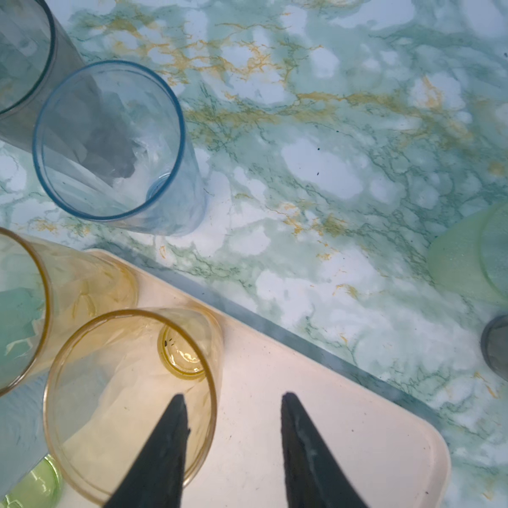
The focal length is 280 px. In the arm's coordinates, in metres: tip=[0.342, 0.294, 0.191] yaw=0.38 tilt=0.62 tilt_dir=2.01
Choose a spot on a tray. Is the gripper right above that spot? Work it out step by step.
Tray: pixel (312, 423)
Spot straight below the gripper: (234, 337)
Gap right in the picture ≈ 0.024 m
Gap up in the picture ≈ 0.002 m
Picture right, in the arm's axes = (cos(yaw), sin(yaw)) = (cos(0.38), sin(0.38)) = (0.929, 0.371)
Picture up, in the arm's axes = (-sin(yaw), cos(yaw)) = (-0.371, 0.929)
Move = gap right · picture right + gap up · picture up = 0.024 · (0.929, 0.371) + 0.002 · (-0.371, 0.929) = (0.022, 0.011) m
New position = tip + move = (0.342, 0.294) + (0.022, 0.011) = (0.364, 0.305) m
Length of the move = √(0.022² + 0.011²) = 0.025 m
Lined up (within 0.02 m)? 0.025 ≥ 0.02, so no
